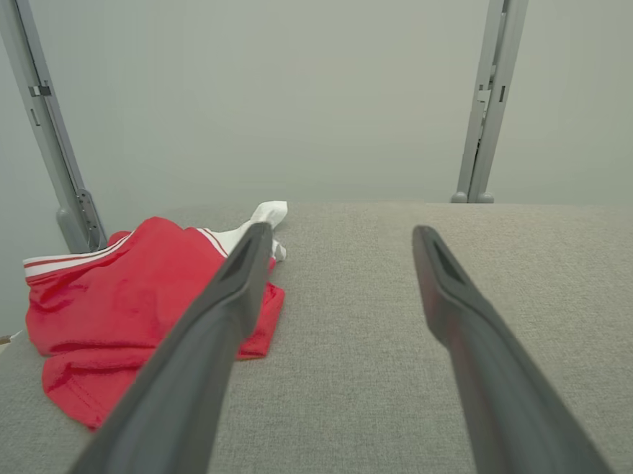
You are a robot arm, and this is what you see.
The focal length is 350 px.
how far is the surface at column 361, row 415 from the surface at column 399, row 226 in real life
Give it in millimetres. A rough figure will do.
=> around 260 millimeters
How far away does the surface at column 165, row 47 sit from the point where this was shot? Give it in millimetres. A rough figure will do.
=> around 739 millimeters
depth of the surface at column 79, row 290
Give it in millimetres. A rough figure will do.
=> around 336 millimeters
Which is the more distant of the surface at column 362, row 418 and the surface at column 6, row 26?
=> the surface at column 6, row 26
